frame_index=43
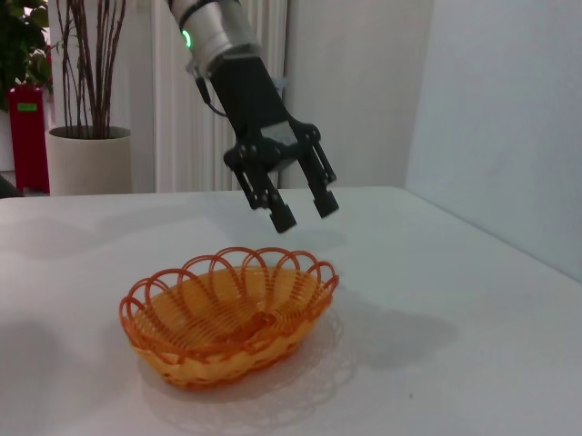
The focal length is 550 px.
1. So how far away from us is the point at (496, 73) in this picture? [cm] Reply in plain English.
Roughly 67.9cm.
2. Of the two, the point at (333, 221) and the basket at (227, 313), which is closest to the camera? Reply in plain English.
The basket at (227, 313) is nearer the lens.
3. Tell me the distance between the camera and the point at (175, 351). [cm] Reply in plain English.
Roughly 32.6cm.
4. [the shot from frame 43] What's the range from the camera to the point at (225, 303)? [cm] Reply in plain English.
Estimated at 43.9cm.
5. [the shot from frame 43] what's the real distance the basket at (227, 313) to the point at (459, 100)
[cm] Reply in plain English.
Close to 48.0cm.
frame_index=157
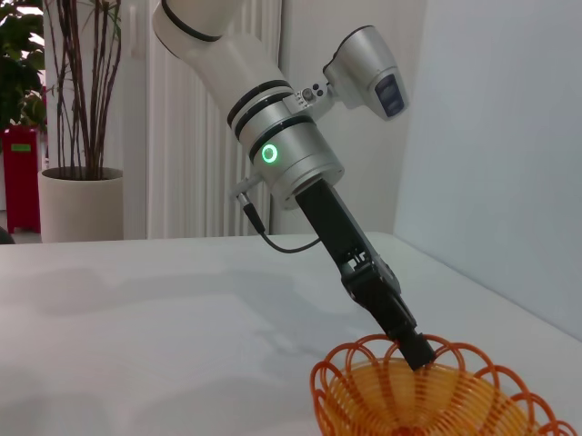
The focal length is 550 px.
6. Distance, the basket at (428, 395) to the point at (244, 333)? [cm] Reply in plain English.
Around 19.9cm.
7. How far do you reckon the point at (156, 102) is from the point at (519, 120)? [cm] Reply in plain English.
~133.2cm
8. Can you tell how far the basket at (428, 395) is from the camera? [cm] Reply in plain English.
Roughly 36.9cm.
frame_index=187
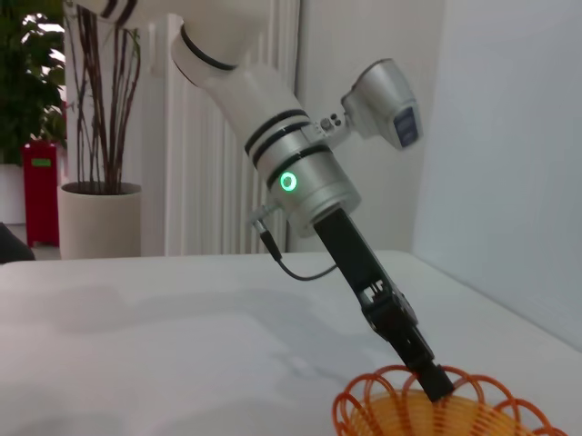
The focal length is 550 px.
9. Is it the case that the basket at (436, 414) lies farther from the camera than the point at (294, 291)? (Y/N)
N
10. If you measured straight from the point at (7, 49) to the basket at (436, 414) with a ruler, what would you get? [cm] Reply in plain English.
Around 318.5cm.
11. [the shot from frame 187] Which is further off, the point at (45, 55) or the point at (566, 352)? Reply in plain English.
The point at (45, 55).
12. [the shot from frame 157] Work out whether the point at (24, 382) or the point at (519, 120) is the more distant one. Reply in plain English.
The point at (519, 120) is further.
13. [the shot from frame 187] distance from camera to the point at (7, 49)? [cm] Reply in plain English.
It's about 291.8cm away.
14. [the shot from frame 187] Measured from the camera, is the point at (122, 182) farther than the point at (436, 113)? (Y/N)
Y
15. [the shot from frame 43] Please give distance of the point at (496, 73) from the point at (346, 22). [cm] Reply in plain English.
About 82.4cm, straight-line.
